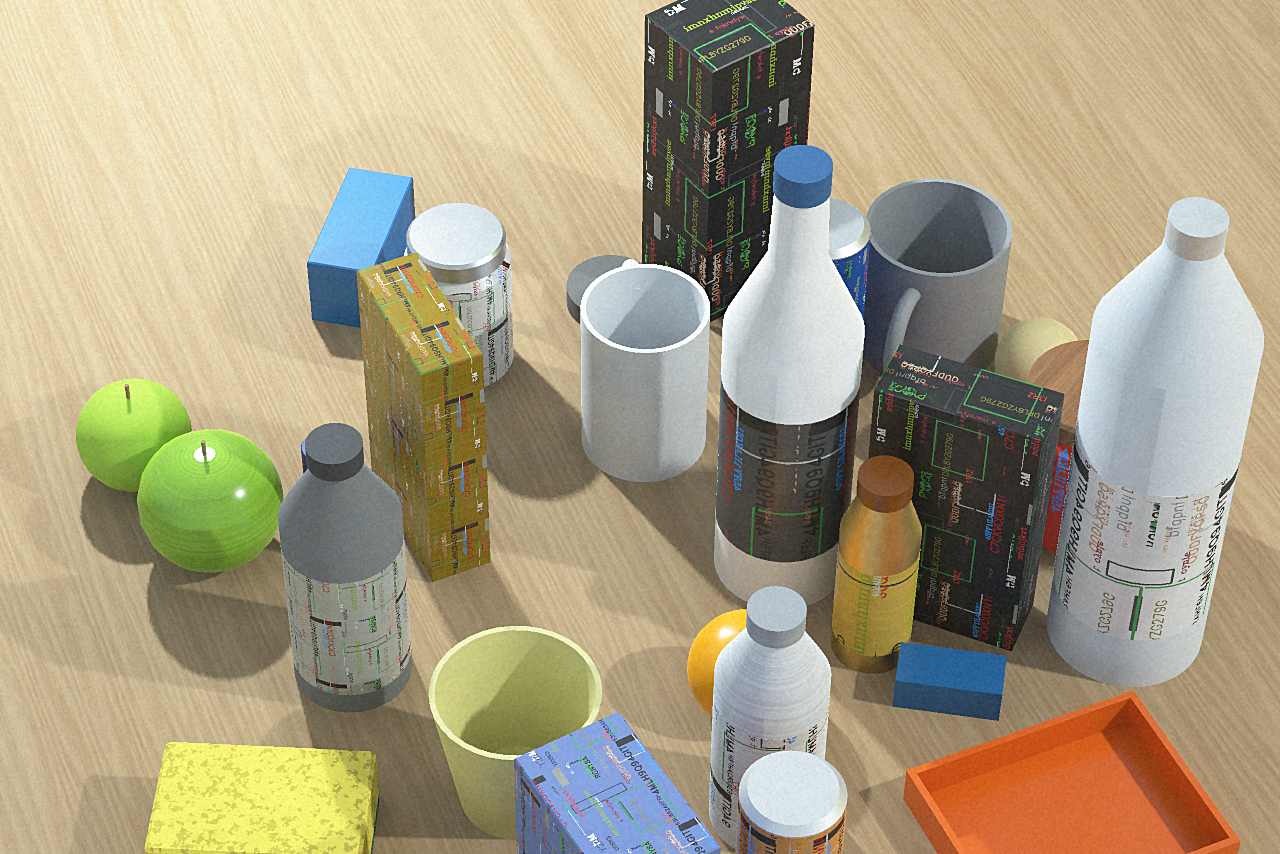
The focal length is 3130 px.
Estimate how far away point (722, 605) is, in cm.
178.5
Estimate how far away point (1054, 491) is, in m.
1.78
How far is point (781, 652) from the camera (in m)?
1.57
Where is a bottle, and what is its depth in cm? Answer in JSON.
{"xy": [345, 577], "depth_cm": 164.9}
